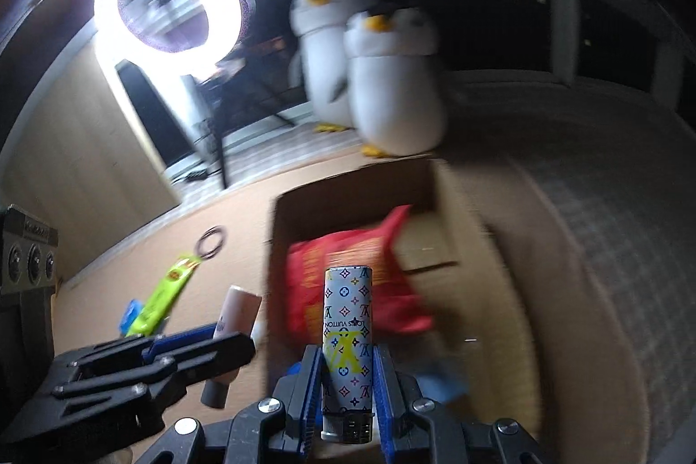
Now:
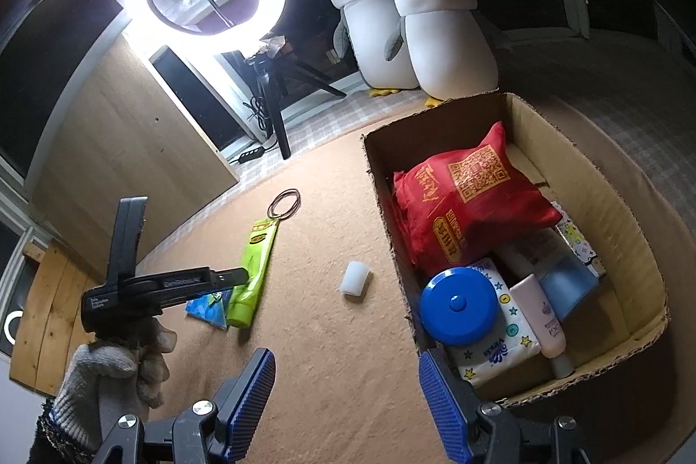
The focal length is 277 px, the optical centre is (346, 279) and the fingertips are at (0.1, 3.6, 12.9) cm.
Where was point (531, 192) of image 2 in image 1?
[405, 297]
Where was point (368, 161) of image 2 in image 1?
[273, 228]
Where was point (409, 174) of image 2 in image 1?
[303, 250]
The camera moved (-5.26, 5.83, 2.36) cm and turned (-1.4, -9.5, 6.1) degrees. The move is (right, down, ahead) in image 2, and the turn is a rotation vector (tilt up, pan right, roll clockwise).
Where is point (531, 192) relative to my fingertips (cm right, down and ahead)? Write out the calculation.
In image 1: (405, 297)
Lens distortion: too large to triangulate
Depth by eye ≈ 14.0 cm
Right of the camera ≈ 11.7 cm
Down from the camera ≈ -5.5 cm
Offset = (right, down, depth) - fingertips = (11.7, -5.5, 14.0) - (0.1, 3.6, 12.9) = (11.6, -9.1, 1.1) cm
Between the fingers? no
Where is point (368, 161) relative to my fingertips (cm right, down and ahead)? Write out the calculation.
In image 1: (273, 228)
Lens distortion: too large to triangulate
Depth by eye ≈ 22.8 cm
Right of the camera ≈ 2.0 cm
Down from the camera ≈ -10.4 cm
Offset = (right, down, depth) - fingertips = (2.0, -10.4, 22.8) - (0.1, 3.6, 12.9) = (1.9, -14.0, 9.9) cm
Between the fingers? no
